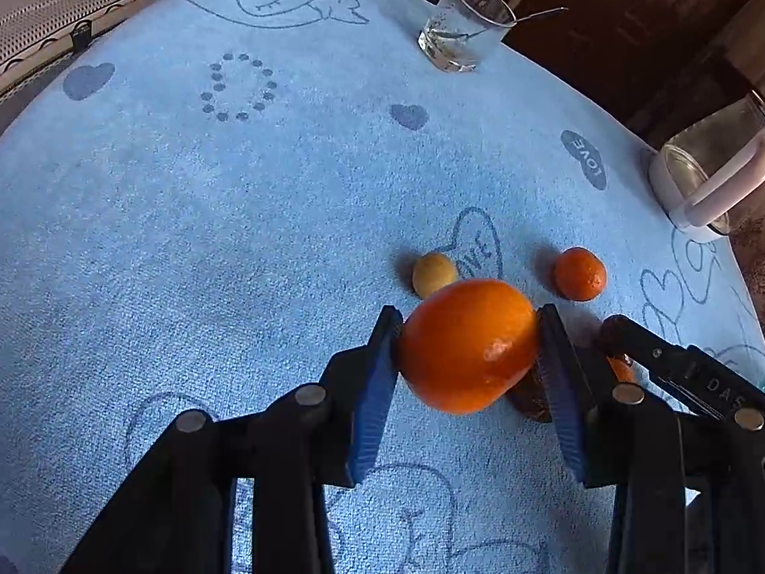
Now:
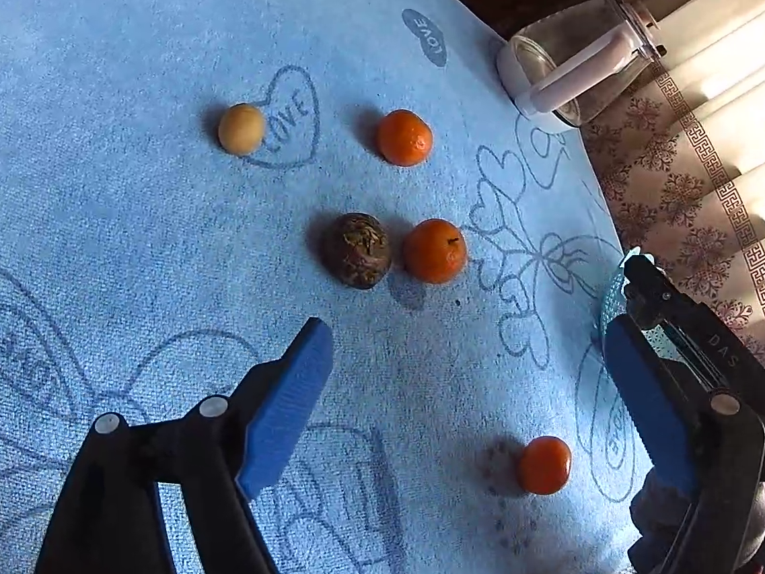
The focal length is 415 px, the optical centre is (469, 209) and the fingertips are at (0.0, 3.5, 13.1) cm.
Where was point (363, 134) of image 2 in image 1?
[542, 273]
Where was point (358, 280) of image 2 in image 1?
[543, 416]
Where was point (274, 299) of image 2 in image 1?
[467, 434]
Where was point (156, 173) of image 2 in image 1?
[354, 319]
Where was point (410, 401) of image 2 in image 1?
[576, 518]
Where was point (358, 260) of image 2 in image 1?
[545, 400]
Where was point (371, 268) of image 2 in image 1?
[556, 406]
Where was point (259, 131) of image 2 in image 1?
[452, 280]
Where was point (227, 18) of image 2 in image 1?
[405, 159]
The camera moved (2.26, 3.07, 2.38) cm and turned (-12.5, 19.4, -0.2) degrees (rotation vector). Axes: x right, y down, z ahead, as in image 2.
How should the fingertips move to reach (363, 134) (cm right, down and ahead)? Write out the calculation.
Match in image 1: (542, 273)
Lens distortion: too large to triangulate
Estimated depth ~ 27.3 cm
Right of the camera ~ -7.2 cm
Down from the camera ~ -5.1 cm
Offset = (right, down, depth) - fingertips = (-7.2, -5.1, 27.3) - (0.0, 3.5, 13.1) = (-7.2, -8.6, 14.2) cm
Would the fingertips close on that exact spot? no
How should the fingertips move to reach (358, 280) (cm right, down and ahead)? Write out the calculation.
Match in image 1: (543, 416)
Lens distortion: too large to triangulate
Estimated depth ~ 20.4 cm
Right of the camera ~ -5.7 cm
Down from the camera ~ 3.7 cm
Offset = (right, down, depth) - fingertips = (-5.7, 3.7, 20.4) - (0.0, 3.5, 13.1) = (-5.7, 0.2, 7.3) cm
Would the fingertips close on that exact spot? no
